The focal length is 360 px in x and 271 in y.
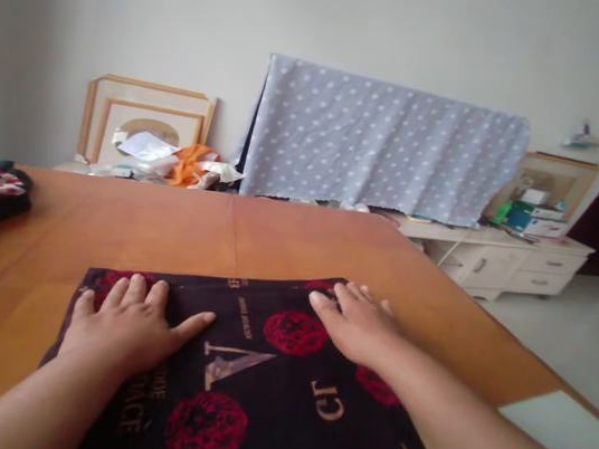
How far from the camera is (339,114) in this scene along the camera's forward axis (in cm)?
135.6

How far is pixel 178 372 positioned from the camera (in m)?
0.394

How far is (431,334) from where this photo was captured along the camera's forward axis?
1.839ft

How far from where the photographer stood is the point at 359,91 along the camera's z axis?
1308 millimetres

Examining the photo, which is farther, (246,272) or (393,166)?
(393,166)

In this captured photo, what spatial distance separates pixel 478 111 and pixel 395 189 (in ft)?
1.946

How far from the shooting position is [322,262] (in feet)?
2.261

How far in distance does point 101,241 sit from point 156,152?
38.31 inches

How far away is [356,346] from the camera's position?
0.396 metres

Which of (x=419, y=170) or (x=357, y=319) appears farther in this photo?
(x=419, y=170)

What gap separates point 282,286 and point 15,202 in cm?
49.3

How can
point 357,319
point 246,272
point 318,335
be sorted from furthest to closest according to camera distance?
point 246,272 → point 318,335 → point 357,319

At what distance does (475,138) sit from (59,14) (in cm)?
191.1

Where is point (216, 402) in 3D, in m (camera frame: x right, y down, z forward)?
(-0.077, 0.213, 0.374)

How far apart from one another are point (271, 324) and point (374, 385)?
0.142 m

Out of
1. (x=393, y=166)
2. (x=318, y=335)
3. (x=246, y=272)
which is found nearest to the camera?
(x=318, y=335)

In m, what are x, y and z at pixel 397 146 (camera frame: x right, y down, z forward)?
(0.440, -0.471, 1.529)

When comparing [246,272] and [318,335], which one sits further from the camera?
[246,272]

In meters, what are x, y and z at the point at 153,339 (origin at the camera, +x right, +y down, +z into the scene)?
(-0.143, 0.144, 0.380)

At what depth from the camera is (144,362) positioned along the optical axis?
36.1cm

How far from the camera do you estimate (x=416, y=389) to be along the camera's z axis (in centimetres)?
35.6

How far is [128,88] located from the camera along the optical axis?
133.0 centimetres

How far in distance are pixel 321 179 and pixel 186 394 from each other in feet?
4.220
